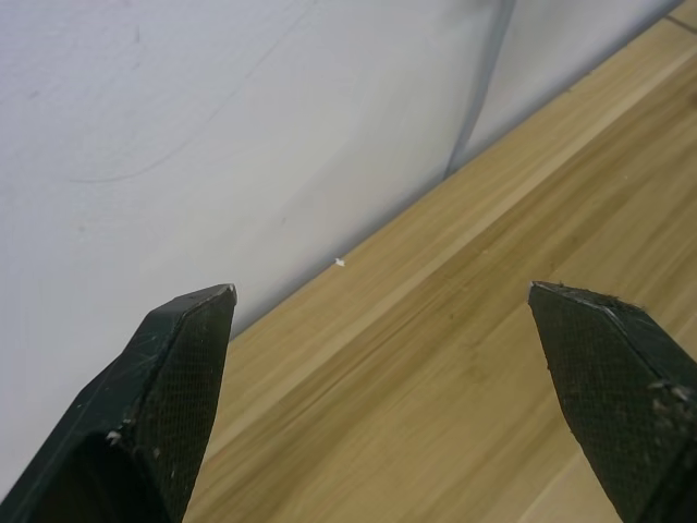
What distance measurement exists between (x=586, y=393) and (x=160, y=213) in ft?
0.576

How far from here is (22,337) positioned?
0.182 meters

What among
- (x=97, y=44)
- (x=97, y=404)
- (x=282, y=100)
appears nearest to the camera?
(x=97, y=404)

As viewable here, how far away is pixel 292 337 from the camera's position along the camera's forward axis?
0.963 feet

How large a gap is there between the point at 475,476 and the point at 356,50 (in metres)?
0.233

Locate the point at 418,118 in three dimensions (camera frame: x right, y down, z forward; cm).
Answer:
(4.6, -9.2, 27.6)

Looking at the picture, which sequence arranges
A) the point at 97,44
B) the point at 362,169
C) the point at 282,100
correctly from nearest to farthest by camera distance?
the point at 97,44 < the point at 282,100 < the point at 362,169

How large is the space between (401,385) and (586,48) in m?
0.359

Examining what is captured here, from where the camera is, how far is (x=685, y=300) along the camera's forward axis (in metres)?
0.281

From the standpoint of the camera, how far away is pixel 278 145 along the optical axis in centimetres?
21.1

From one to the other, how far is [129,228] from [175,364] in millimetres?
136

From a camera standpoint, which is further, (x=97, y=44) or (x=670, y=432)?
(x=97, y=44)

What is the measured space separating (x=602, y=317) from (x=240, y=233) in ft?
0.624

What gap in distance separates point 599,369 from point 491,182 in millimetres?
297

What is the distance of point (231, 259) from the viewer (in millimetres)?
244

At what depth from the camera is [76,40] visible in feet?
0.425

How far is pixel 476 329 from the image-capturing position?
0.281m

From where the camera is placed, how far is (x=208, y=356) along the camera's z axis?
8.2cm

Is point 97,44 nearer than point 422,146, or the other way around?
point 97,44

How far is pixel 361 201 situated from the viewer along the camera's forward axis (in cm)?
29.6

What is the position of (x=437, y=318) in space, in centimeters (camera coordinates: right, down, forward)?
(6.1, 3.9, 28.9)

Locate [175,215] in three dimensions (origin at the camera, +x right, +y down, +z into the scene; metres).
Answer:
(-0.079, -0.021, 0.197)

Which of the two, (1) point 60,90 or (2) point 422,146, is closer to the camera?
(1) point 60,90
